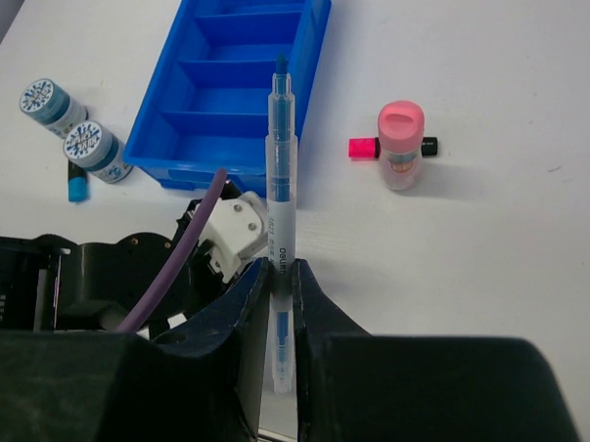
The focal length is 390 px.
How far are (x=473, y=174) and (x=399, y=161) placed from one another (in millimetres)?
112

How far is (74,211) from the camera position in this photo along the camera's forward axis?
56.5 centimetres

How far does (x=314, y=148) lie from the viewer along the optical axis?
0.502 meters

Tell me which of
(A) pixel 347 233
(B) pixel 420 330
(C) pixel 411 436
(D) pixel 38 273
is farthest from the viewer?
(A) pixel 347 233

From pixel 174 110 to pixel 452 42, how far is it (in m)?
0.389

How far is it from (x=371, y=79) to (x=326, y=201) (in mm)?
186

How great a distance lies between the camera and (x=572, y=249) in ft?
1.270

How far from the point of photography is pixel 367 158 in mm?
477

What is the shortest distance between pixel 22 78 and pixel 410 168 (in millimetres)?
728

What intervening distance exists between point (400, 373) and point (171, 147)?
1.808 ft

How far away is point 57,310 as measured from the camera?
9.13 inches

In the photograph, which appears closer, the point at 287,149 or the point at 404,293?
the point at 287,149

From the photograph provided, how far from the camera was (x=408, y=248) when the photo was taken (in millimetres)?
428

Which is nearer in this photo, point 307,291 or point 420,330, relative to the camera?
point 307,291

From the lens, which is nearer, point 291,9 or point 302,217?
point 302,217

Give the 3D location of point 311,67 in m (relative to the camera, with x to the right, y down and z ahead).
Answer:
(0.023, -0.209, 0.522)

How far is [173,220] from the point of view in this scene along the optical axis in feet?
1.696

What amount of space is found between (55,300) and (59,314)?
0.036 feet

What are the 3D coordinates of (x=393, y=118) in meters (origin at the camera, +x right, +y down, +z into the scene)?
(0.089, -0.092, 0.344)

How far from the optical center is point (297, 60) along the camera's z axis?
1.495 ft

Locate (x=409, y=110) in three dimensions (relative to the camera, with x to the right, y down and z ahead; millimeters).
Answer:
(102, -99, 340)

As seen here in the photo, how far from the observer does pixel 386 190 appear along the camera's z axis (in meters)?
0.458

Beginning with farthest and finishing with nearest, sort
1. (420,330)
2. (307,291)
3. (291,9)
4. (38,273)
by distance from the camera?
(291,9) > (420,330) > (38,273) > (307,291)
